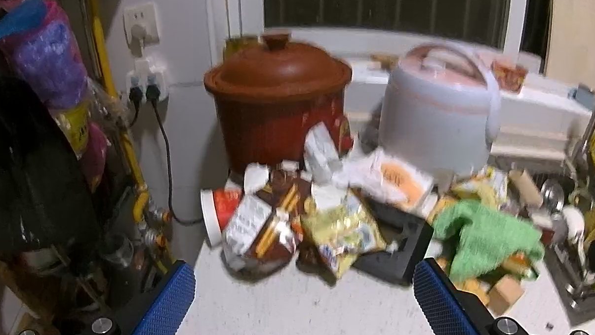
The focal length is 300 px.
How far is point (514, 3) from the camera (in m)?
0.51
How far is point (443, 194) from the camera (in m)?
0.47
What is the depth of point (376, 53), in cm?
64.1
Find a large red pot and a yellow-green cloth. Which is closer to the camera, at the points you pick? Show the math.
Large red pot: pixel (274, 89), depth: about 38.1 cm
Yellow-green cloth: pixel (491, 236), depth: about 30.5 cm
Comparison: 30.5 < 38.1
Closer: yellow-green cloth
